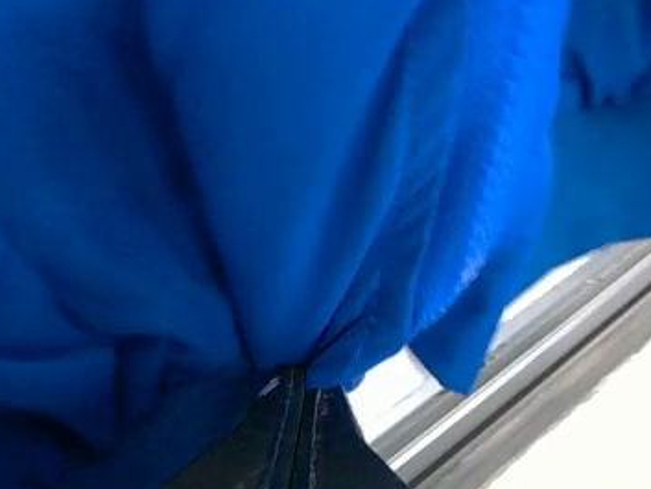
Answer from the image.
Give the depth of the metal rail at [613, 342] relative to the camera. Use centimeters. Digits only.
22.5
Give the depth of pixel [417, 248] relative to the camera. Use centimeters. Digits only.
15.4
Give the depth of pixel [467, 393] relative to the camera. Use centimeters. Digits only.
18.0
